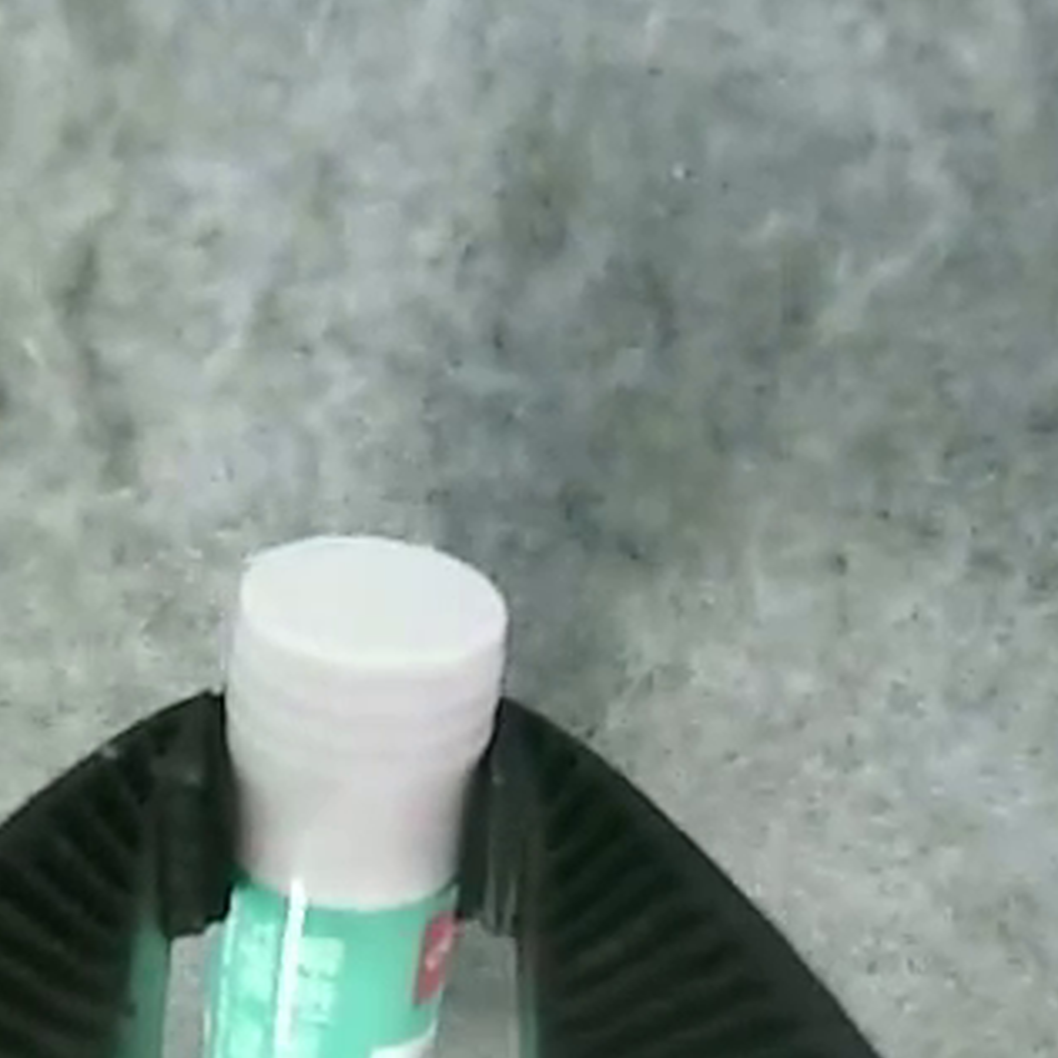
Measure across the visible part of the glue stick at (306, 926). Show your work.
True size ≈ 1.8 cm
Endpoints: (228, 920), (448, 937)
Apparent size = √((448 - 228)² + (937 - 920)²) = 221 px
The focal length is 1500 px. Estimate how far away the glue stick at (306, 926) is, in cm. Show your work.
Depth = focal length · true size / apparent size = 1500 · 1.8 / 221 = 12.2 cm
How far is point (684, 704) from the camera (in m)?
0.157
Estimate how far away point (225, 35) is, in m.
0.135
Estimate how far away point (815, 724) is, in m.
0.158
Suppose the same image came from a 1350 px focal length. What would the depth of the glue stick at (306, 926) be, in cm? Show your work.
Depth = focal length · true size / apparent size = 1350 · 1.8 / 221 = 11.0 cm
